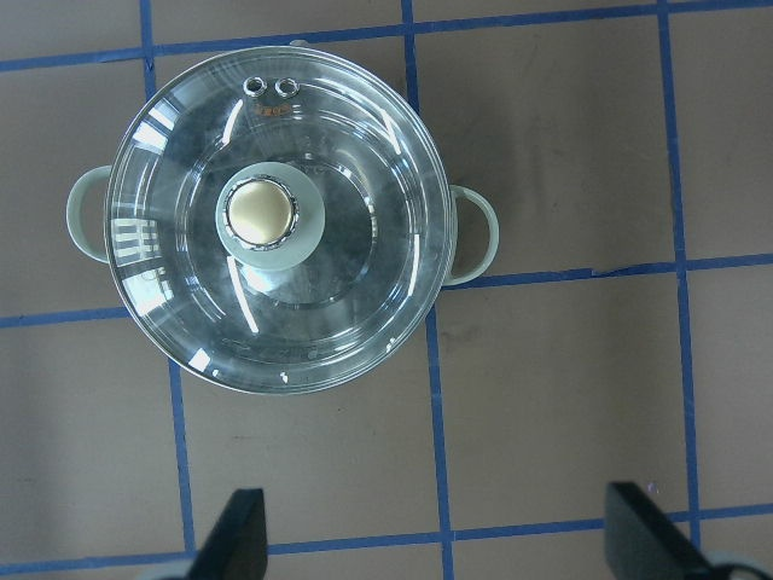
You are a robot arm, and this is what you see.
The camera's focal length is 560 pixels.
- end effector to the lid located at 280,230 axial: 173mm
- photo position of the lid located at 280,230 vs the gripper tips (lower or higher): higher
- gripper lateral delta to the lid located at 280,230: left by 76mm
